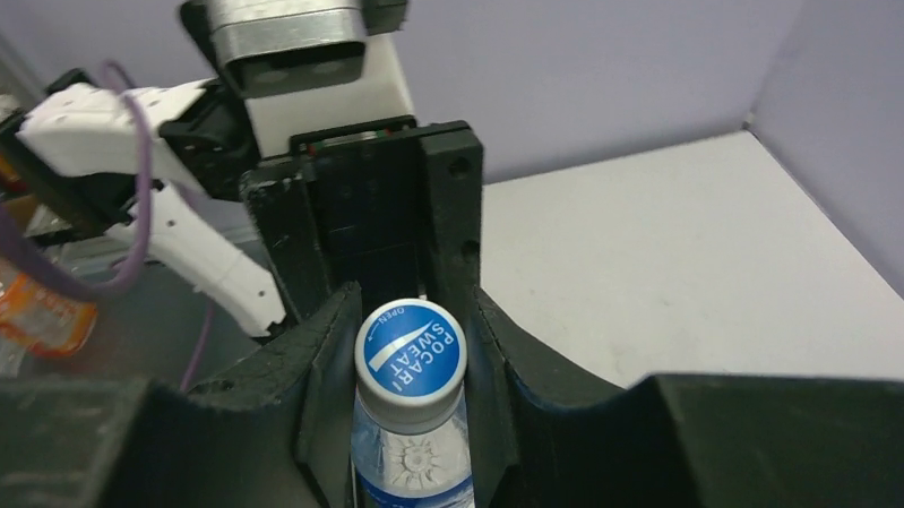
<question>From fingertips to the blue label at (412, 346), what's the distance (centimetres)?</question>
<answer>2.6 centimetres.</answer>
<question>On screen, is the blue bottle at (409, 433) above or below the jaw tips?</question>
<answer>Below.</answer>
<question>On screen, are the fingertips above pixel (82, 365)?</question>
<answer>Yes.</answer>
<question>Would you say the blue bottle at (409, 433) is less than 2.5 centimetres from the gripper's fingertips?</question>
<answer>No.</answer>
